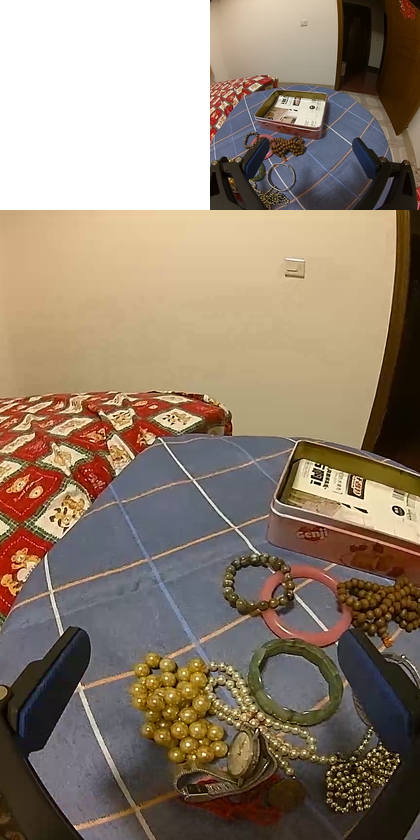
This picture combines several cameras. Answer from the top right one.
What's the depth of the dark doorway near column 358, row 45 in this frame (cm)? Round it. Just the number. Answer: 221
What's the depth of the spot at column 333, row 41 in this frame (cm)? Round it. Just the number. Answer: 107
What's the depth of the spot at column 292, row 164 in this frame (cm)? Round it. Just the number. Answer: 19
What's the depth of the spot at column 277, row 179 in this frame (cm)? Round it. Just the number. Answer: 16
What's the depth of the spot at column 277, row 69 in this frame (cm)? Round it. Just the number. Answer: 144
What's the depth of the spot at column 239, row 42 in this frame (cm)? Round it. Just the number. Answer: 109
